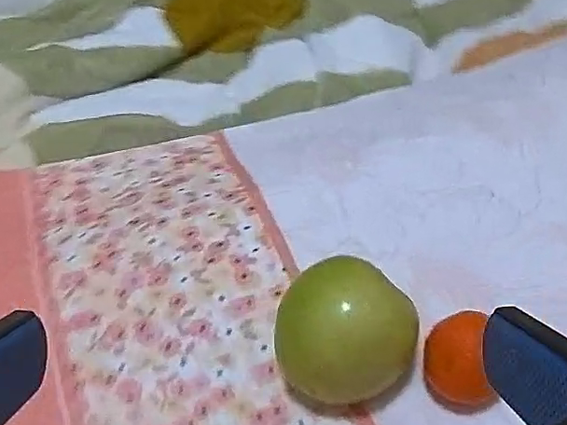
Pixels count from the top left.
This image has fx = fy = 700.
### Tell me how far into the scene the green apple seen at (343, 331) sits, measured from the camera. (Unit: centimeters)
approximately 24.0cm

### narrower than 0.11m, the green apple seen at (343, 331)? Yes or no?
yes

